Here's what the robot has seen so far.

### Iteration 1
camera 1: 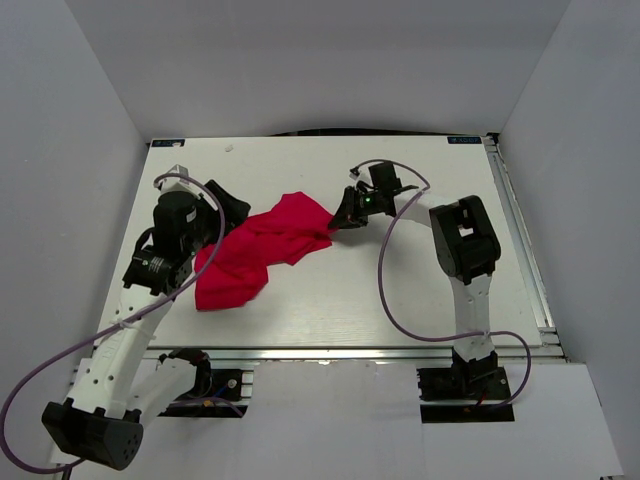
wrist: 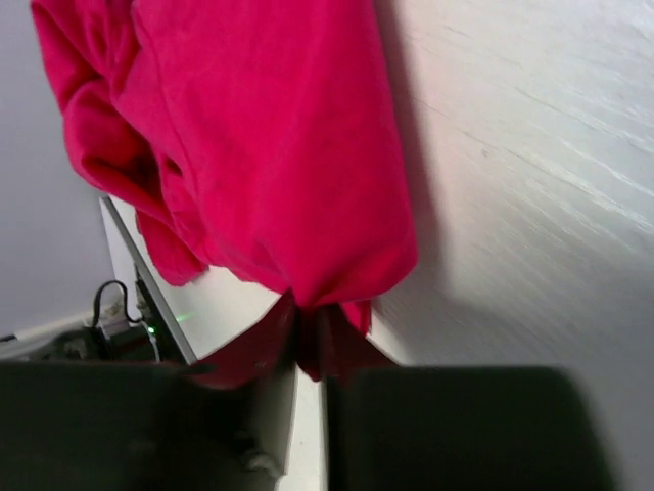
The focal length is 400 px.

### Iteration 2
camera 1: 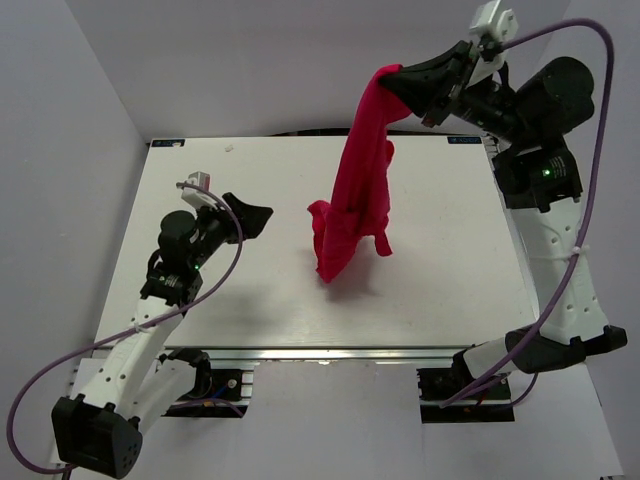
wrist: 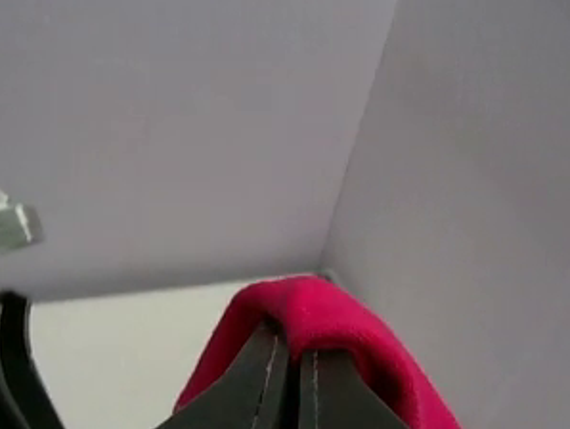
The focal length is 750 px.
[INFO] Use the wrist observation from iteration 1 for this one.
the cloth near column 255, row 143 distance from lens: 15.7 centimetres.
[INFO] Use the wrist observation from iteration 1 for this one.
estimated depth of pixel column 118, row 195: 29.5 centimetres.
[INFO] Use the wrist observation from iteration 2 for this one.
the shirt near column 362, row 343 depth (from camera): 12.3 centimetres.
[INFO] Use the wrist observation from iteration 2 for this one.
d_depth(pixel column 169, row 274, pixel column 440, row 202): 14.4 centimetres.
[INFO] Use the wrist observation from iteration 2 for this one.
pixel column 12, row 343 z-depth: 50.8 centimetres.
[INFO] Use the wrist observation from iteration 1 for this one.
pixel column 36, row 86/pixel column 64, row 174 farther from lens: Pixel column 64, row 174.
